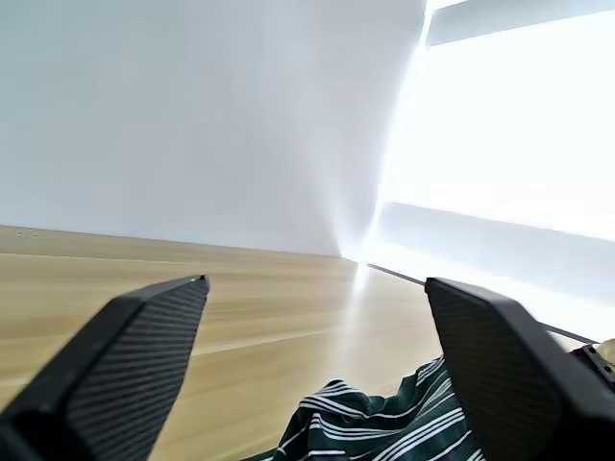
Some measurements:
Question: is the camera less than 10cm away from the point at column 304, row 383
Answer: no

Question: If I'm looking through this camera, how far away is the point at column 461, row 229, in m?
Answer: 0.88

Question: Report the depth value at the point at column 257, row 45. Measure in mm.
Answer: 661

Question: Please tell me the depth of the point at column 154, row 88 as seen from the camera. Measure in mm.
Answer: 580

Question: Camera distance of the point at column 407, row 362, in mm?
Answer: 388

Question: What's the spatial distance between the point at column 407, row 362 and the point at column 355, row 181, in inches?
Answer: 27

